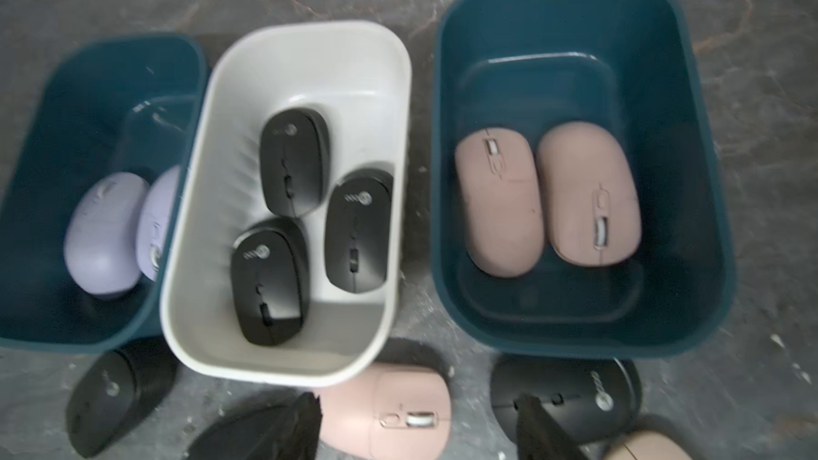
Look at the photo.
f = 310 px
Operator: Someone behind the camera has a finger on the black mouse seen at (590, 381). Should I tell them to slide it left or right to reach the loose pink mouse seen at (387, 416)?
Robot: left
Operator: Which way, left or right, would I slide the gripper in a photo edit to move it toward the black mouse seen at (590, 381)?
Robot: right
